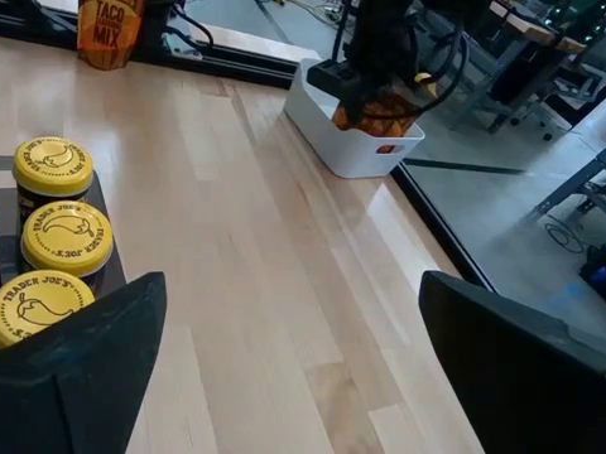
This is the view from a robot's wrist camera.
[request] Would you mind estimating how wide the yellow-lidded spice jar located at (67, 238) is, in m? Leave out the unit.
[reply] 0.050
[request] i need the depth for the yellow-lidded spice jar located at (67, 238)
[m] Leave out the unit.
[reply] 0.235
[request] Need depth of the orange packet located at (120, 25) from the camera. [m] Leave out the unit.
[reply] 0.531
